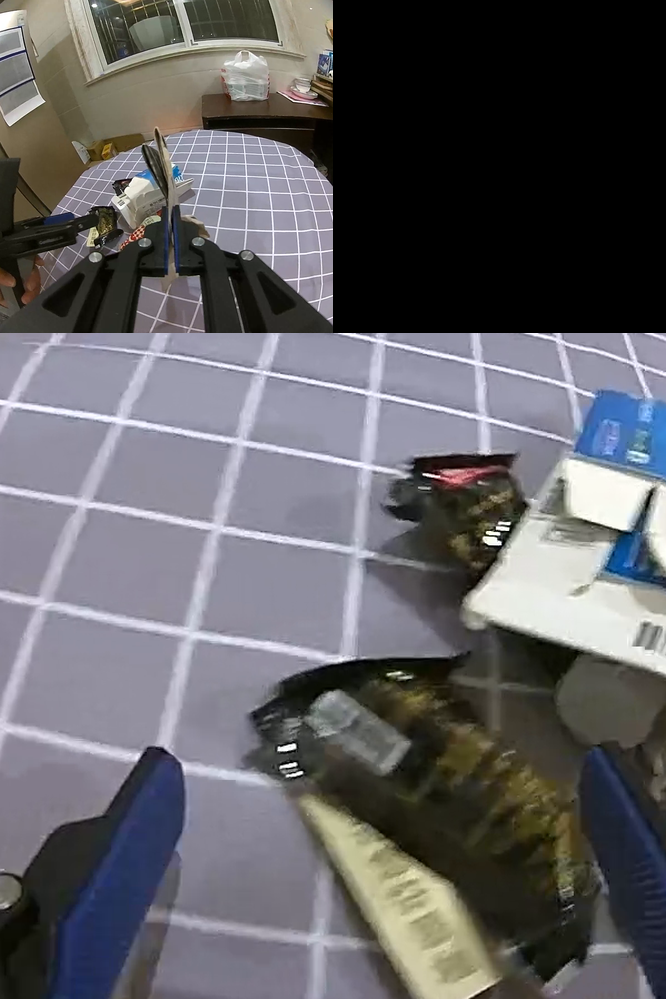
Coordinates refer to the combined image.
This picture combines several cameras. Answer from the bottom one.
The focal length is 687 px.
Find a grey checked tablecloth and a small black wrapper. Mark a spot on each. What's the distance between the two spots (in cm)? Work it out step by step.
Grey checked tablecloth: at (112, 512), depth ≈ 17.1 cm
Small black wrapper: at (454, 501), depth ≈ 17.4 cm
Difference across the image ≈ 9.0 cm
Depth difference = 17.4 - 17.1 = 0.3 cm
Distance = √(difference across the image² + depth difference²) = √(9.0² + 0.3²) = 9.0 cm
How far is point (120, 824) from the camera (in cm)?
8.6
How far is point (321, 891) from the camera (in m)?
0.130
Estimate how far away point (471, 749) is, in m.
0.133
